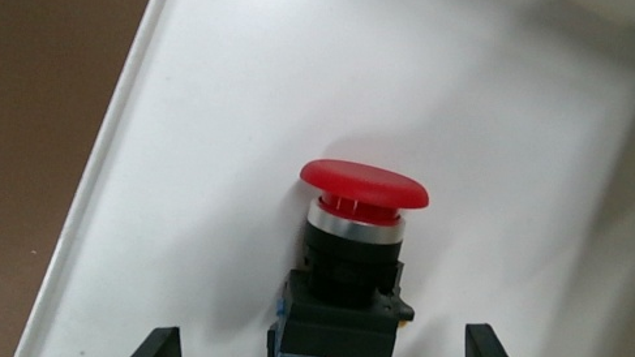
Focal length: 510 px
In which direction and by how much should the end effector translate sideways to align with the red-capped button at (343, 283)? Close to 0.7cm right.
